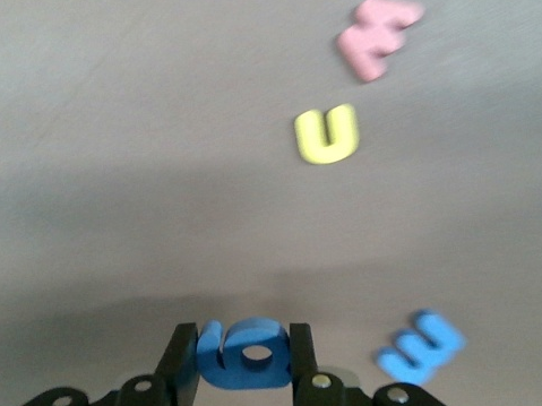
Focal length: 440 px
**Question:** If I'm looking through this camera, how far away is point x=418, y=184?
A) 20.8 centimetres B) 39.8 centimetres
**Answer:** A

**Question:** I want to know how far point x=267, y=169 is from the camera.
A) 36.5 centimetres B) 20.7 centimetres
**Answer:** B

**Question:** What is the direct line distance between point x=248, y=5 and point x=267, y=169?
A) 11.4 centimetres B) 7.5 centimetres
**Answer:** B

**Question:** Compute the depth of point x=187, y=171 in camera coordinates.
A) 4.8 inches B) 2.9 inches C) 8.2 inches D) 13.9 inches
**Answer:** C

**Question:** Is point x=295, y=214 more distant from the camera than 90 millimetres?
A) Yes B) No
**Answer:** A

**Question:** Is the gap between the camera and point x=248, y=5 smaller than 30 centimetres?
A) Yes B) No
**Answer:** A

